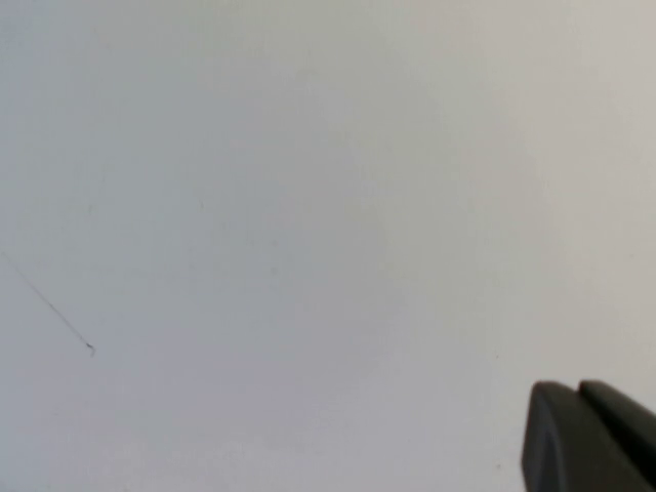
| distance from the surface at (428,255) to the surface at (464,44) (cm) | 15.9 |
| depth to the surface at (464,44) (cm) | 45.7 |
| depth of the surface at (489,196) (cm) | 48.0 |
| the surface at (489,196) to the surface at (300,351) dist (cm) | 19.5 |
